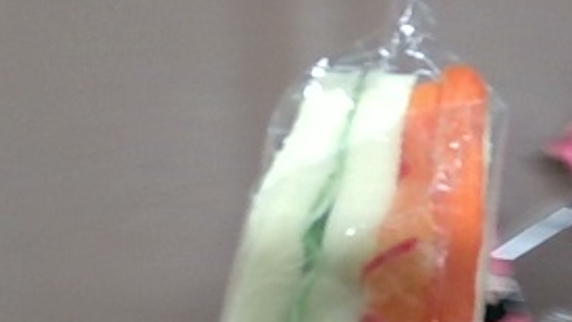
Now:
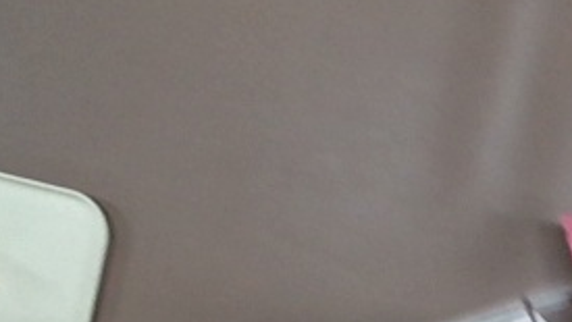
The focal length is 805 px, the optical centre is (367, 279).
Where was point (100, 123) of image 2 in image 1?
out of view
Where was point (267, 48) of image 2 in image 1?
[46, 114]
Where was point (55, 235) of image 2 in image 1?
out of view
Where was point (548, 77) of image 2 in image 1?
hidden
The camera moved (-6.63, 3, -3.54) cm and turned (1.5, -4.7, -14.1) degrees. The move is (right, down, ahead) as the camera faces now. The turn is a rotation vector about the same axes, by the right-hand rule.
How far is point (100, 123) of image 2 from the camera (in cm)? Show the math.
Same point in image 1: out of view, so can't triangulate
Depth ≈ 61.4 cm
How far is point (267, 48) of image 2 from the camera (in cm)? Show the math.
Same point in image 1: (46, 114)
Lens distortion: small
Corrected for the turn = (46, 114) rotated by (-1.5, 4.7, 14.1) degrees = (166, 77)
Disparity in x = 166 - 267 = -101 px
Pixels from centre = 166 - 367 = -201 px
Depth = (focal length * move right - pixels from centre * move ahead) / disparity = (805 * (-6.63) - (-201) * (-3.54)) / (-101) = (-5337.15 - 711.54) / (-101) = -6048.69 / (-101) = 59.9 cm
